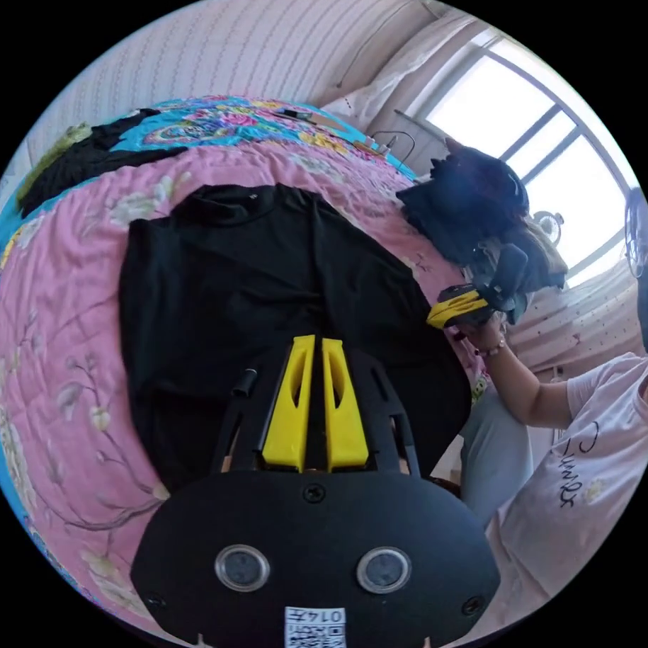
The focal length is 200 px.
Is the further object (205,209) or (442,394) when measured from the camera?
(442,394)

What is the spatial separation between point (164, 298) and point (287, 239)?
228 millimetres

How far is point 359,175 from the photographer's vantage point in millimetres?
622

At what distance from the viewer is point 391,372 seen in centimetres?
30.8

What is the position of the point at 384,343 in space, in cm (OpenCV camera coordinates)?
(10.3, 3.3, 32.5)

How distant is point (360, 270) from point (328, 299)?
111mm

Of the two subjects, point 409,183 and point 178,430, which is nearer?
point 178,430

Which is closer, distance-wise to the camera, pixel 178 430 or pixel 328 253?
pixel 178 430

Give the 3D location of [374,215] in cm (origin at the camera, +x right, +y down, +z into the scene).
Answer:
(14.9, -32.0, 53.0)

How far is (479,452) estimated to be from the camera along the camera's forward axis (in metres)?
0.362

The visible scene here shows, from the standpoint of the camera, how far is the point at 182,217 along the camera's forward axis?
0.872 ft

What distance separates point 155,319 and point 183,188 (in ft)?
0.981

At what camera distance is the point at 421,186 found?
0.544m

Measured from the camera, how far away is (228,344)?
0.741 ft

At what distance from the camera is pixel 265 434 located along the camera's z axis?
0.209ft

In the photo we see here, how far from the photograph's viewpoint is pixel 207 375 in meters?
0.200

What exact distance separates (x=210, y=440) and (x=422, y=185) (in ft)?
2.774

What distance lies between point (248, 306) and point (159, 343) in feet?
0.409

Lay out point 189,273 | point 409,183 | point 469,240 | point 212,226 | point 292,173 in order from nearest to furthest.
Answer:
point 189,273, point 212,226, point 292,173, point 469,240, point 409,183

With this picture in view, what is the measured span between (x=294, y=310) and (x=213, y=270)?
0.134 meters

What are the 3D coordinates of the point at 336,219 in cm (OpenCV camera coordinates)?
(2.6, -23.1, 40.6)

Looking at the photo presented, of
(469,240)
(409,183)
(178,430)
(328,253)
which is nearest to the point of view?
(178,430)

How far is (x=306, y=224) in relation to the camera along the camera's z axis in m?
0.377
